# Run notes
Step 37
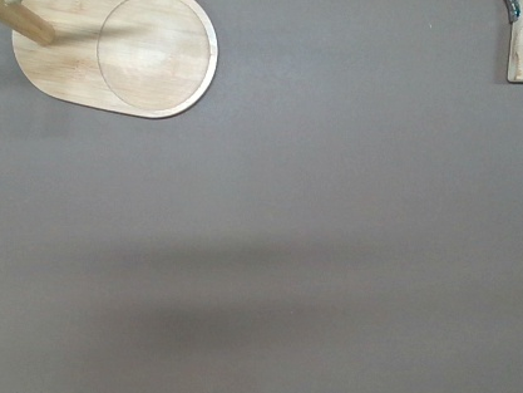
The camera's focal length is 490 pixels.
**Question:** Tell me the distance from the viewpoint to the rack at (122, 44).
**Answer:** Depth: 51.0 cm.

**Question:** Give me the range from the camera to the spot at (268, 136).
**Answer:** It's 54.0 cm away.

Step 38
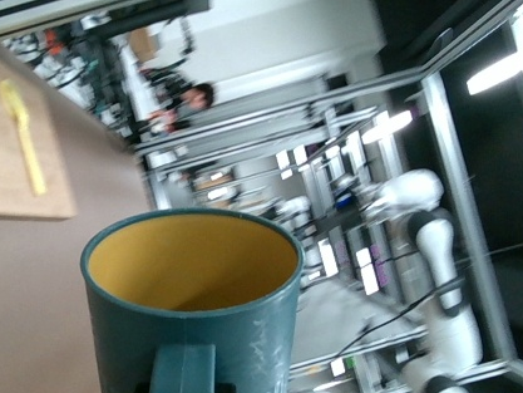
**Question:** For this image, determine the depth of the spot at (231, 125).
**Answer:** About 189.7 cm.

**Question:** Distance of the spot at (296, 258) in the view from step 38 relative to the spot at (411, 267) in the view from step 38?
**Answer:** I get 97.1 cm.

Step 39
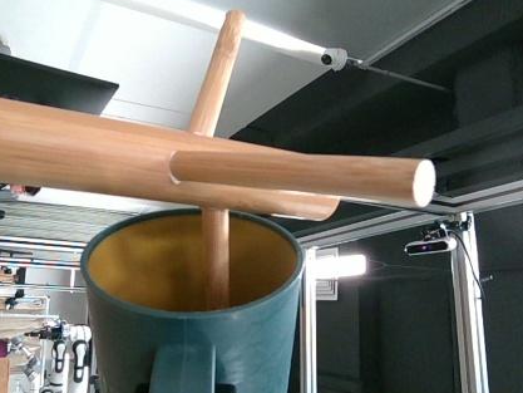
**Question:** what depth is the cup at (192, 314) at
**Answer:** About 13.7 cm from the camera.

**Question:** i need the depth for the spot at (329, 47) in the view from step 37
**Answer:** The camera is 53.6 cm from the spot at (329, 47) in the view from step 37.

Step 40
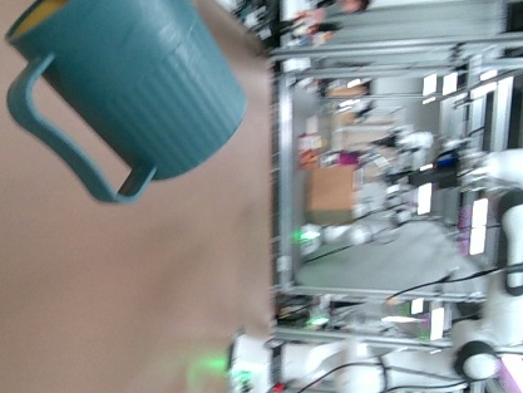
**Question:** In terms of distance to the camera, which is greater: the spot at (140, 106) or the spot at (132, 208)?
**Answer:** The spot at (132, 208) is the more distant one.

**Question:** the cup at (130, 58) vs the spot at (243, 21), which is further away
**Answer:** The spot at (243, 21).

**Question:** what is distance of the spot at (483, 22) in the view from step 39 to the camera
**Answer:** 316.4 cm from the camera.

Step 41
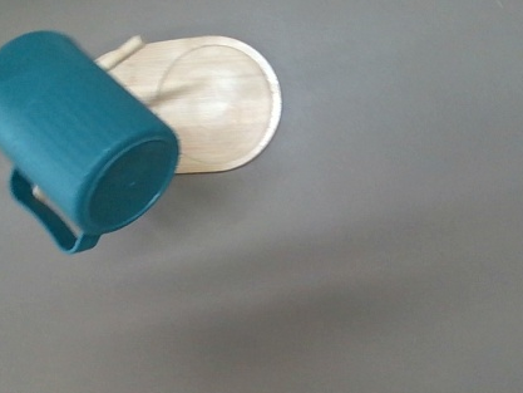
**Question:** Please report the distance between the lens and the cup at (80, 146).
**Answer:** Looks like 23.6 cm.

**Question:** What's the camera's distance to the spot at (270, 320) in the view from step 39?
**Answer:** That's 14.7 cm.

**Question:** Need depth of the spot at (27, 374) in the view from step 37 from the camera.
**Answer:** 54.5 cm.

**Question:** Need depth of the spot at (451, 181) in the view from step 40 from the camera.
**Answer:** I'd estimate 118.5 cm.

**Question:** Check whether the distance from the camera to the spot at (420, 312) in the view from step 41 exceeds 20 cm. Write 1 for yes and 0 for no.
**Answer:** 1

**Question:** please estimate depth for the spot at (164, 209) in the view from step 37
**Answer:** It's about 53.9 cm away.

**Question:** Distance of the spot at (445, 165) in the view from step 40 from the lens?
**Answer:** Roughly 119.3 cm.

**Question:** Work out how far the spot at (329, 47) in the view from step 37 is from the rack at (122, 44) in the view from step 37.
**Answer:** approx 21.9 cm

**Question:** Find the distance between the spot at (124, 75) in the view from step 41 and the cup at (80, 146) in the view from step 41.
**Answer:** Best guess: 28.8 cm.

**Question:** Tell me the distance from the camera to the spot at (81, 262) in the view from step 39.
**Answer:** The spot at (81, 262) in the view from step 39 sits about 15.6 cm away.

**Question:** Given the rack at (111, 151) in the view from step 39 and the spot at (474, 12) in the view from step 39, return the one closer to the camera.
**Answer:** Should be the rack at (111, 151) in the view from step 39.

